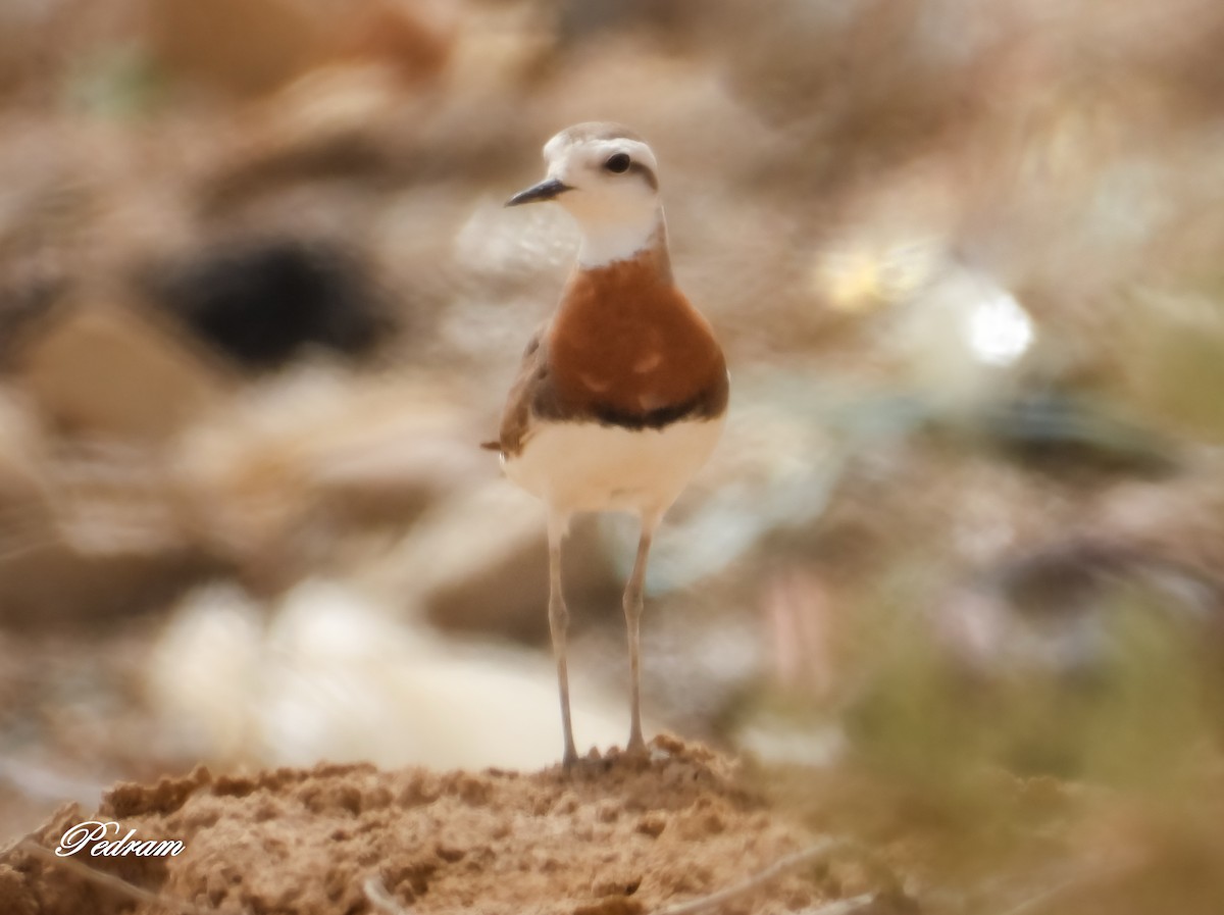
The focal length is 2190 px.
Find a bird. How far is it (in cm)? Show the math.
Location: (611, 376)
Opposite edges: (571, 763), (616, 128)
Size in the image = √((616 - 571)² + (763 - 128)²) = 637 px
Actual size ≈ 20.0 cm
Distance from the camera = focal length · actual size / size in the image = 2190 · 20.0 / 637 = 68.8 cm
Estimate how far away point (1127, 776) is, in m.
0.381
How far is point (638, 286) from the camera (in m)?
0.687
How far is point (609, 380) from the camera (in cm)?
68.3
